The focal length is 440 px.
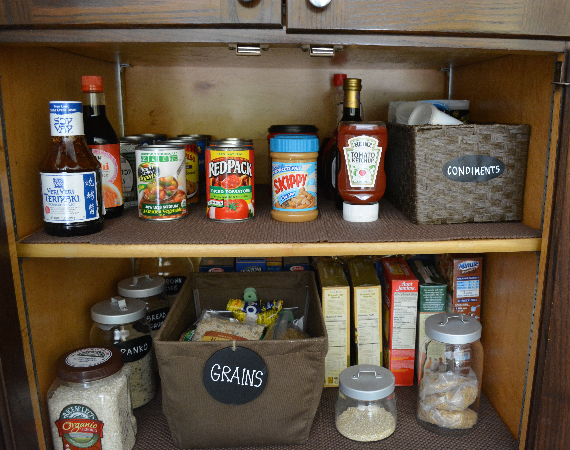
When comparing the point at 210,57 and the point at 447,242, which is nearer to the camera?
the point at 447,242

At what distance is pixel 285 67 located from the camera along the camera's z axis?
1201 mm

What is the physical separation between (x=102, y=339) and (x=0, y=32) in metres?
0.65

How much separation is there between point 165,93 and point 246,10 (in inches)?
24.5

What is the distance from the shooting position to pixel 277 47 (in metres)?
0.78

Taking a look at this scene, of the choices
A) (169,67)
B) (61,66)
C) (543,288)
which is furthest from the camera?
(169,67)

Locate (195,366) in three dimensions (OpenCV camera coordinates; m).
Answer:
(-0.17, 0.27, 0.83)

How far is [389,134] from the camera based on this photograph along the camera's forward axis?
104 cm

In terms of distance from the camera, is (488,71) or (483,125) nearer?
(483,125)

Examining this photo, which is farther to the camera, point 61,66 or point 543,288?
point 61,66

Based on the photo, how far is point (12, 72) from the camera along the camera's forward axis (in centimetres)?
75

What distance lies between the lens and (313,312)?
102 cm

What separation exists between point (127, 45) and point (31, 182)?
309 millimetres

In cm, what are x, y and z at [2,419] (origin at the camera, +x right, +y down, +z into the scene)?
(-46, 32, 72)

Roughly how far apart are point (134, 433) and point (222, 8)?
2.75 feet

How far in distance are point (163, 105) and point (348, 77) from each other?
529 mm

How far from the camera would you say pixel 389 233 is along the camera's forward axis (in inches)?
32.2

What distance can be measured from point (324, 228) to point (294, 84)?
1.82ft

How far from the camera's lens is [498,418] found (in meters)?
0.97

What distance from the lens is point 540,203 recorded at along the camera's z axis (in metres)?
0.81

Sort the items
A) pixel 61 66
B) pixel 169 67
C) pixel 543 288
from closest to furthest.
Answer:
pixel 543 288 < pixel 61 66 < pixel 169 67

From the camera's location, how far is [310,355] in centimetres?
84

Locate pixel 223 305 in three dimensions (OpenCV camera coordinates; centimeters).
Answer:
(-16, 21, 113)
